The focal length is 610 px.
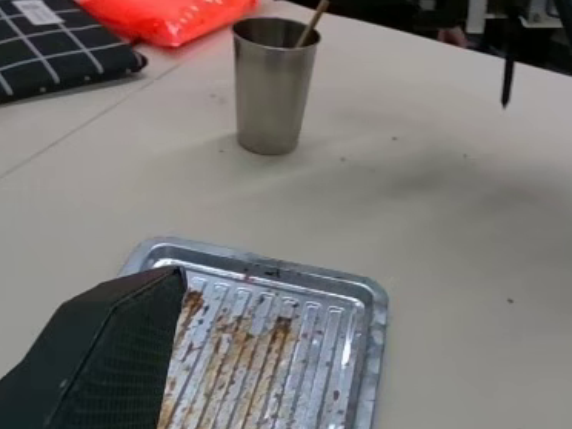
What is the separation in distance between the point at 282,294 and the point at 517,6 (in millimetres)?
218

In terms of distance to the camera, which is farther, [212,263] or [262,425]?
[212,263]

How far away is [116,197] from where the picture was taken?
393 millimetres

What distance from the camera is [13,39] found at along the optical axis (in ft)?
1.710

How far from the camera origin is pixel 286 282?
0.332 m

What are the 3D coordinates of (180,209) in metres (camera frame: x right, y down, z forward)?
(-0.065, -0.002, 0.388)

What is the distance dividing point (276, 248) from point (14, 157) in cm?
18.9

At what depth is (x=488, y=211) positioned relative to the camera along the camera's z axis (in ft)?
1.360

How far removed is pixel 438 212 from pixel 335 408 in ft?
0.621

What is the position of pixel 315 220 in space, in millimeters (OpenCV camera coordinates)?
(19, 4, 389)

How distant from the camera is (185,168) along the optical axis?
429 mm

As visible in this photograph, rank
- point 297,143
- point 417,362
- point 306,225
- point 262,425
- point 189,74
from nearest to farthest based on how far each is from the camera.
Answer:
1. point 262,425
2. point 417,362
3. point 306,225
4. point 297,143
5. point 189,74

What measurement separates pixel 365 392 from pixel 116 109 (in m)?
0.319

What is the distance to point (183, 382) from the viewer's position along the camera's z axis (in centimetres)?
26.9

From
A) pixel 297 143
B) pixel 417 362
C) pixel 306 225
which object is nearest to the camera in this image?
pixel 417 362

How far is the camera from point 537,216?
41.4 centimetres

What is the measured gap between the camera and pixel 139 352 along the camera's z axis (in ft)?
0.270

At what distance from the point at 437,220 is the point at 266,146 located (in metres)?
0.136

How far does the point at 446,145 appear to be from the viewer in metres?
0.491

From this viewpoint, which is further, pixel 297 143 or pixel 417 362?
pixel 297 143

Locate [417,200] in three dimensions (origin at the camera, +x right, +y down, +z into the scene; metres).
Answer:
(0.092, -0.010, 0.420)

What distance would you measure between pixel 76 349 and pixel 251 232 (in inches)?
11.89

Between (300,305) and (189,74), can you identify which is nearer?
(300,305)
